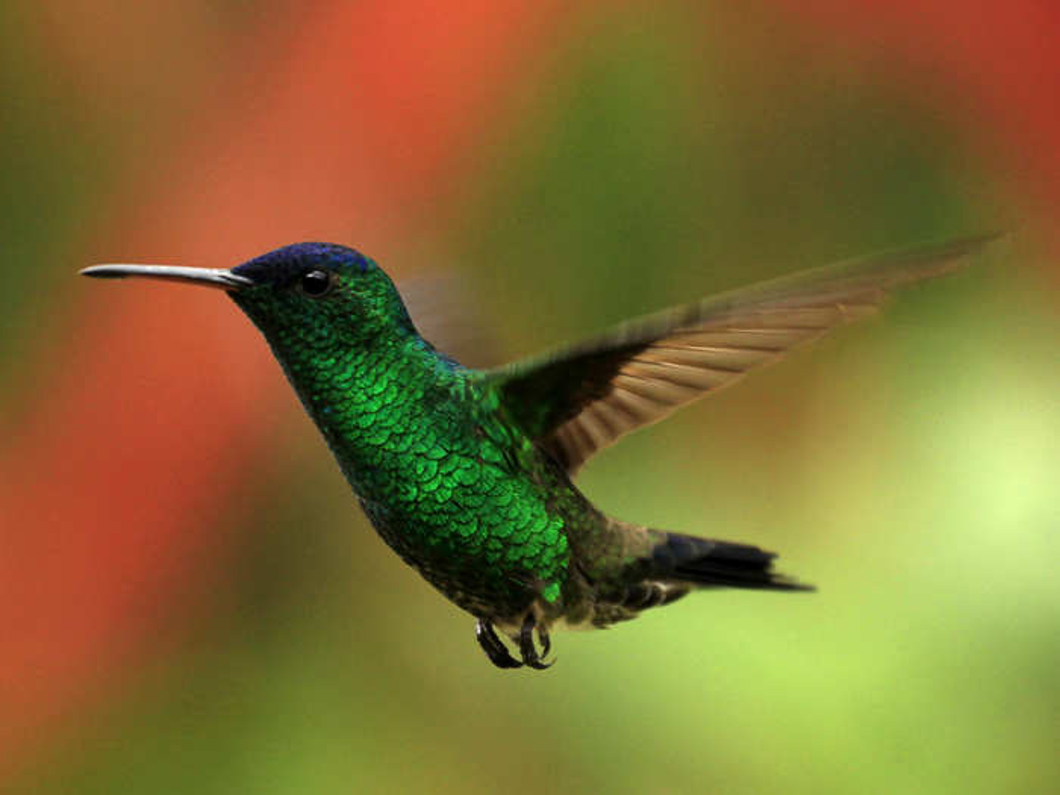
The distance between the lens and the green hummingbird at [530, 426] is 25.1 centimeters.
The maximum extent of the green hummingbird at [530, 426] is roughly 9.9 centimeters.
